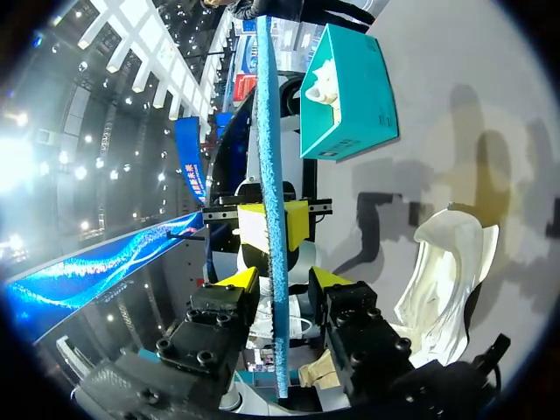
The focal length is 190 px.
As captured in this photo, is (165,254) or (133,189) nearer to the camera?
(133,189)

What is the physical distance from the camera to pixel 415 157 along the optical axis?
0.275m

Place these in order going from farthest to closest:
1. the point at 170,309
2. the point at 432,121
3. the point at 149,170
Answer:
the point at 170,309 > the point at 149,170 > the point at 432,121

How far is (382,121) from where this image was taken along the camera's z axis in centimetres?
30.7

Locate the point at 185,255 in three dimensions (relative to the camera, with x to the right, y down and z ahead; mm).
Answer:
(-3526, 1948, 5804)

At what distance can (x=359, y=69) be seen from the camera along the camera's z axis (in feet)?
0.966

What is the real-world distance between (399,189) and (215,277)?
2.927 m

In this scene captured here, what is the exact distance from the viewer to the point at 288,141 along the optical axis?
2.616m

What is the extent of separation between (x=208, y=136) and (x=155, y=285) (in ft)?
18.695

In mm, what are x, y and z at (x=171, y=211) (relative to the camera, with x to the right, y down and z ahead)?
(-4106, 350, 5910)

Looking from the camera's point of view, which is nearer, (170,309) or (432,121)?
(432,121)

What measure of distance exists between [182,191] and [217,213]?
23.397 ft

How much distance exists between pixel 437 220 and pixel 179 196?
285.72 inches

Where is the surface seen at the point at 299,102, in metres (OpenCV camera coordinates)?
(0.237, -1.507, 2.536)

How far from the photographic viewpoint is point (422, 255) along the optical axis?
0.562 ft

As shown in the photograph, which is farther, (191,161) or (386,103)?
(191,161)

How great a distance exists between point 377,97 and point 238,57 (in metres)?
7.548

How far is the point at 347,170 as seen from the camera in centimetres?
58.2

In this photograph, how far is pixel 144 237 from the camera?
4.435 meters

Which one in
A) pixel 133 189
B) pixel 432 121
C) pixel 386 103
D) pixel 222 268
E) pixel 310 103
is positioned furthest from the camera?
pixel 133 189

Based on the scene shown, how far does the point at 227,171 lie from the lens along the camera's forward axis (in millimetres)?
2618

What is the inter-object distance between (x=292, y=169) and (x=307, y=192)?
0.403m

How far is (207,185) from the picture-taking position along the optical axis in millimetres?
2525
